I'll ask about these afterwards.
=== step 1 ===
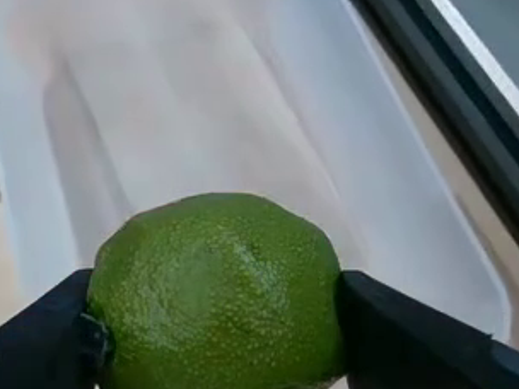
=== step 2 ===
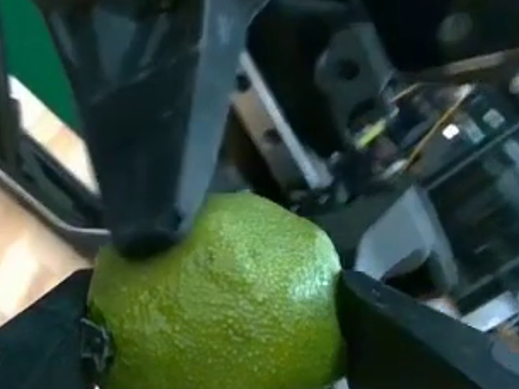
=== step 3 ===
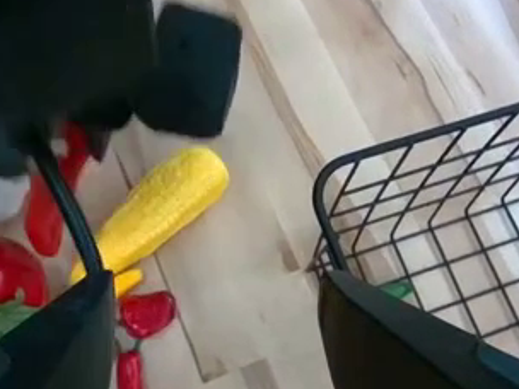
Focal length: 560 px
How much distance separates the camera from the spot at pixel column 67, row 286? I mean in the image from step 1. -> Its depth is about 9.3 centimeters.
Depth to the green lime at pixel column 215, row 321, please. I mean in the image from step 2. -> Looks like 8.2 centimeters.
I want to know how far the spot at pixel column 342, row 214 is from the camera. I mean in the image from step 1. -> Depth: 23.2 centimeters.
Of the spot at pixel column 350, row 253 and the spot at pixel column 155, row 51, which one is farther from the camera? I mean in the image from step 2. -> The spot at pixel column 350, row 253 sits farther back.
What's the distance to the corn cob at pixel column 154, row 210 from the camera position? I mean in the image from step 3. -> Around 33.7 centimeters.
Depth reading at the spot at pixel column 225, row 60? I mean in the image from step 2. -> Depth: 10.3 centimeters.
